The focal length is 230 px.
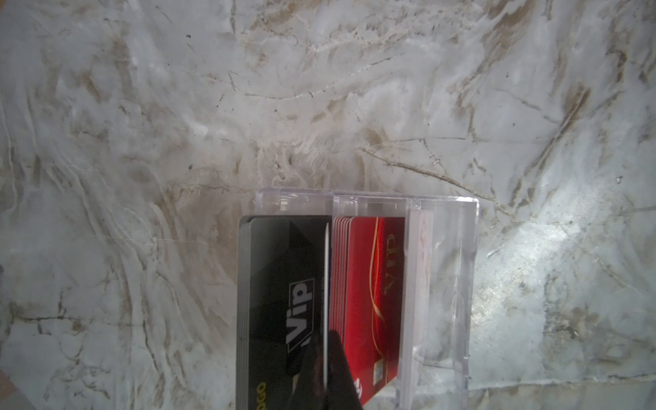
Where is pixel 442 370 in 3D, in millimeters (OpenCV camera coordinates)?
(80, 97, 154)

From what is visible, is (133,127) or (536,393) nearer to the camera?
(536,393)

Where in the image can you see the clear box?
[458,284]

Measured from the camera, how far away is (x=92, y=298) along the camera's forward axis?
183 mm

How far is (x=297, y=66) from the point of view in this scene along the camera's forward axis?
15.8 cm

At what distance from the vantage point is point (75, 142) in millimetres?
179

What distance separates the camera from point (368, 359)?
11.1 centimetres

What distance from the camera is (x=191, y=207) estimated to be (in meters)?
0.171

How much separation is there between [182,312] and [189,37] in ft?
0.618

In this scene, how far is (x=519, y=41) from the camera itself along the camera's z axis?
143mm

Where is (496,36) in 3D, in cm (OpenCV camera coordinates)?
(10.8, -10.5, 14.4)

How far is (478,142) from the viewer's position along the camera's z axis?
0.147 m

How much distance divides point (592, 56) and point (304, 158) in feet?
0.600

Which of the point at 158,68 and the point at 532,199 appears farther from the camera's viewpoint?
the point at 158,68

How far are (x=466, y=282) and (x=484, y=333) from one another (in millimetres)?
33

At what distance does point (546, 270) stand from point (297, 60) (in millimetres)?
207

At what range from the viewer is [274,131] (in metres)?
0.162
